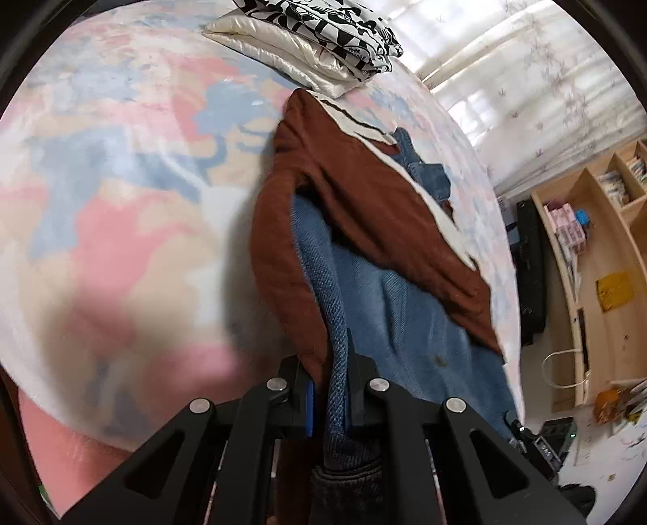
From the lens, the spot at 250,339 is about 15 cm away.
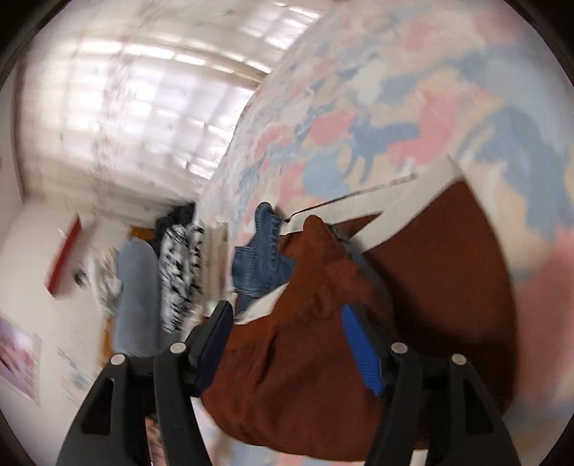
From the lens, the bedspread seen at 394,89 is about 21 cm away.
